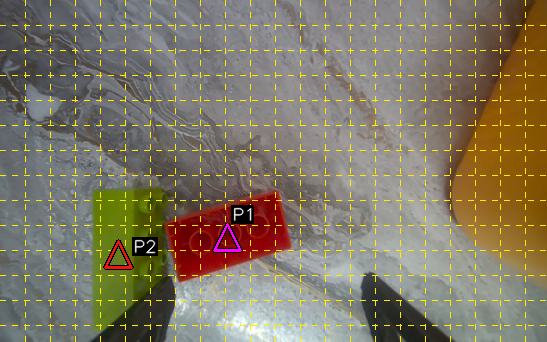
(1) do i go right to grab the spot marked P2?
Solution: Nope.
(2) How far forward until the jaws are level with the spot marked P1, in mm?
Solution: 21 millimeters.
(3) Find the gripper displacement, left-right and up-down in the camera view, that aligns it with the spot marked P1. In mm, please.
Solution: 24 millimeters left, 8 millimeters up.
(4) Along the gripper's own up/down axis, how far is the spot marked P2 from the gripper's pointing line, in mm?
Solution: 15 millimeters up.
